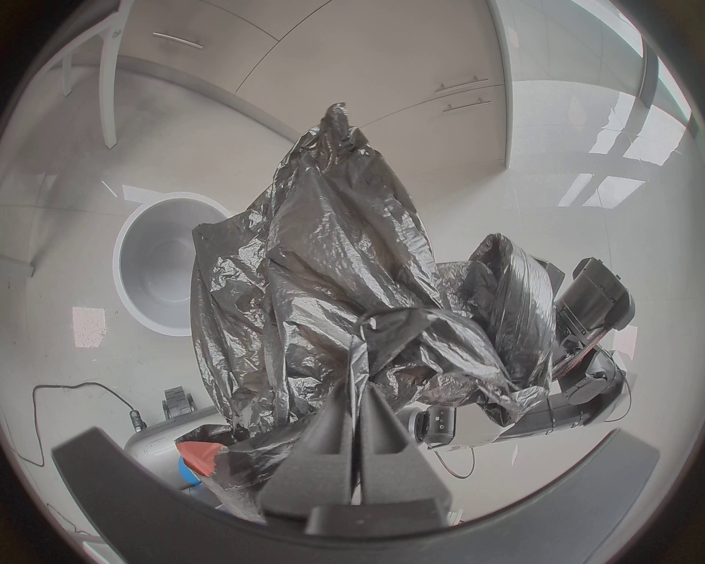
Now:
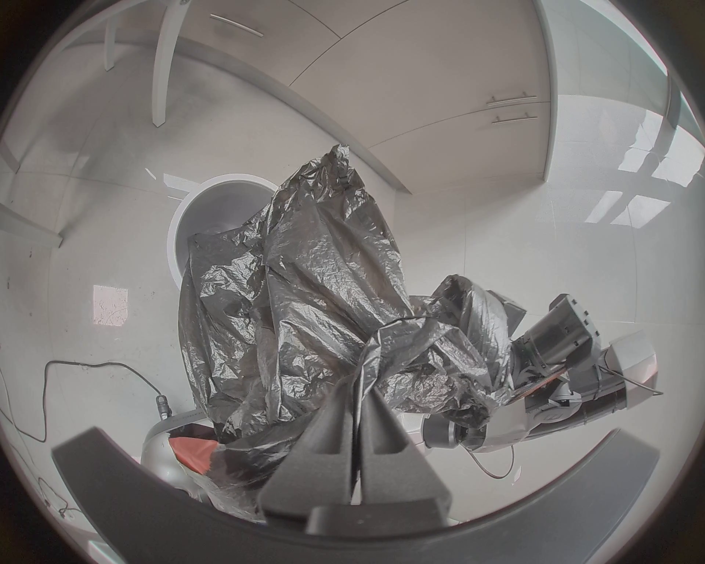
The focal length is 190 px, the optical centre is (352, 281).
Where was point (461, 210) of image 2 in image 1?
[423, 203]
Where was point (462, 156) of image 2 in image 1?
[418, 148]
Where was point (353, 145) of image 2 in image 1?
hidden
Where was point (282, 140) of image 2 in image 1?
[232, 147]
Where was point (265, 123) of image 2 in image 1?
[215, 132]
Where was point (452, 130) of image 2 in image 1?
[405, 122]
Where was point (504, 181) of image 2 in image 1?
[465, 170]
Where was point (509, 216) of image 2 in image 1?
[471, 205]
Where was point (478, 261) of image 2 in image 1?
[442, 253]
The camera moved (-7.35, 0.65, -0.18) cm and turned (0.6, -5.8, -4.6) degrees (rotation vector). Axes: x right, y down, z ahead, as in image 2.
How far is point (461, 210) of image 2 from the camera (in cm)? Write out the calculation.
Match in image 1: (423, 203)
Lens distortion: too large to triangulate
Estimated depth ≈ 79.3 cm
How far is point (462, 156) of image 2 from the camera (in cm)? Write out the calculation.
Match in image 1: (418, 148)
Lens distortion: too large to triangulate
Estimated depth ≈ 59.9 cm
